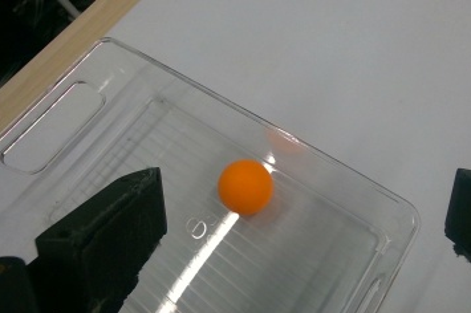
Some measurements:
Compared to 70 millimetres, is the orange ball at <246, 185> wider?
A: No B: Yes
A

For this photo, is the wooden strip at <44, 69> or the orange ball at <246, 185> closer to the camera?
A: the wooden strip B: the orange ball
B

